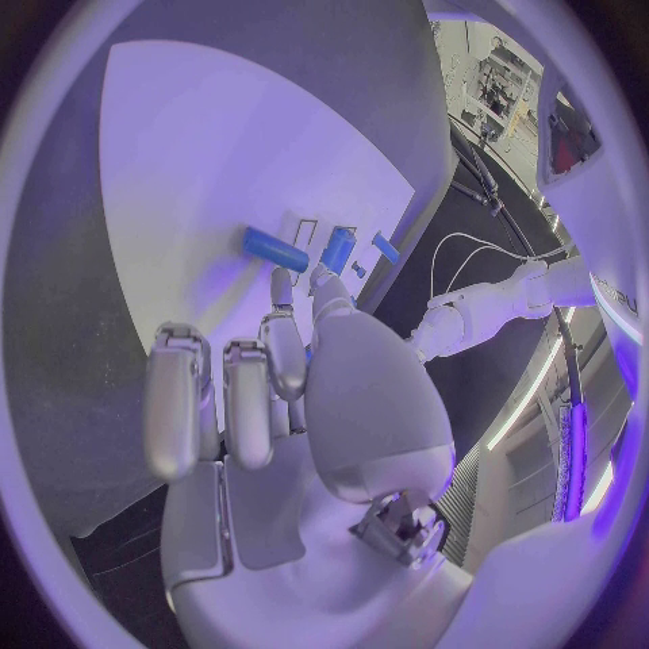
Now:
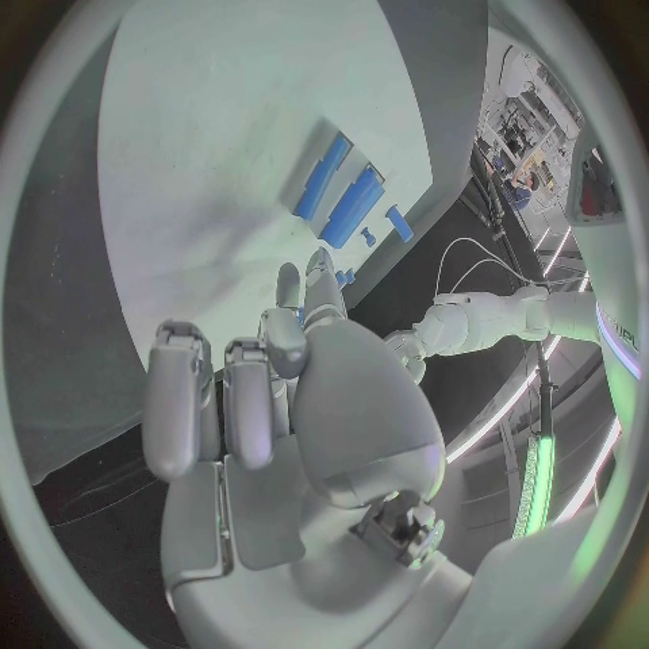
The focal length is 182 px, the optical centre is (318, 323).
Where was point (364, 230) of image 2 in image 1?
[354, 264]
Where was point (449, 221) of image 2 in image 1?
[445, 212]
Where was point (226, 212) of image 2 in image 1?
[231, 307]
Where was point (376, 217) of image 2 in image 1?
[361, 251]
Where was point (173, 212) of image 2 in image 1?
[194, 322]
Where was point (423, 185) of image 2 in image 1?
[405, 201]
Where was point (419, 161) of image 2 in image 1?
[392, 185]
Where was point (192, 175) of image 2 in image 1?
[201, 296]
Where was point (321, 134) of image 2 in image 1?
[289, 224]
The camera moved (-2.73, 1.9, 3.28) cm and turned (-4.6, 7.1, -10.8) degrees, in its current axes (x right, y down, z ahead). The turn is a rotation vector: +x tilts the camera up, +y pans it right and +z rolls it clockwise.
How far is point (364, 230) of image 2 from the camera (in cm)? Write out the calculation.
Match in image 1: (354, 264)
Lens distortion: too large to triangulate
Depth by eye ≈ 22.2 cm
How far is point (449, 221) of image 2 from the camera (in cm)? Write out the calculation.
Match in image 1: (445, 212)
Lens distortion: too large to triangulate
Depth by eye ≈ 55.7 cm
